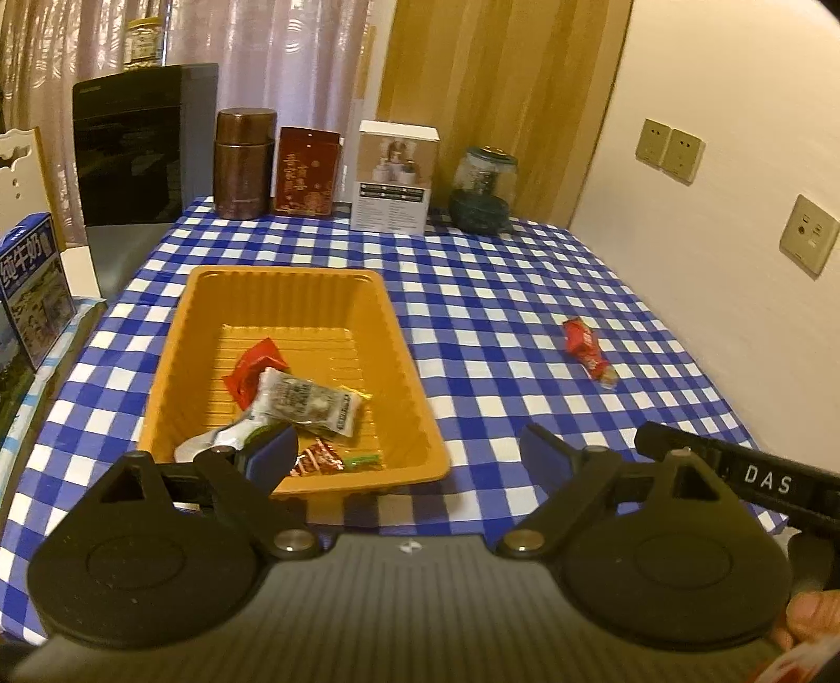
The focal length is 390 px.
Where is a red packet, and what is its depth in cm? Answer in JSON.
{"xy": [263, 354], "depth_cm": 33.7}
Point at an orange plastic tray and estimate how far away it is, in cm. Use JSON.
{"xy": [331, 321], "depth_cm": 44.7}
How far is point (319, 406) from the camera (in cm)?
31.7
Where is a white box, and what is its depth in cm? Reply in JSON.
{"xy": [398, 155], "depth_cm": 60.0}
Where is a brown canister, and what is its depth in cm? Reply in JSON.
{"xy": [243, 155], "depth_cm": 57.8}
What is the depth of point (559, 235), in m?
0.849
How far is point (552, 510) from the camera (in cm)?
6.8
